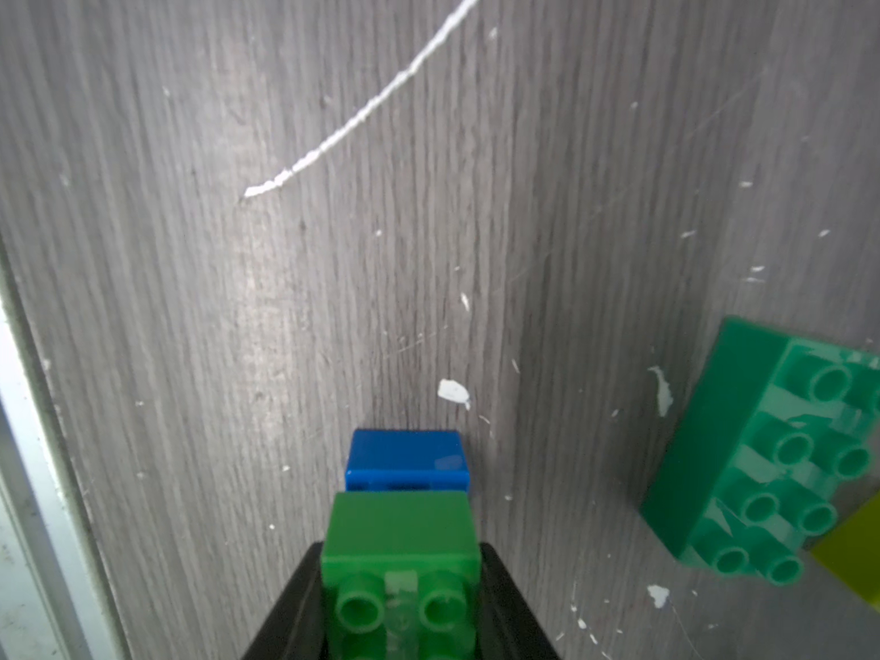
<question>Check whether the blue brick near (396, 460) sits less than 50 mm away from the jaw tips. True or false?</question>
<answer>true</answer>
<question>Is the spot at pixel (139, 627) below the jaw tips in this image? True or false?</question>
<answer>True.</answer>
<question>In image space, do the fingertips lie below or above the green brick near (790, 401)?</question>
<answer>The fingertips appear below the green brick near (790, 401) in the picture.</answer>
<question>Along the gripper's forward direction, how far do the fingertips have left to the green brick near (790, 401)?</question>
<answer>Roughly 1.4 cm.</answer>
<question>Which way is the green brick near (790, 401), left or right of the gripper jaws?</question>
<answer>For the green brick near (790, 401), it's right.</answer>
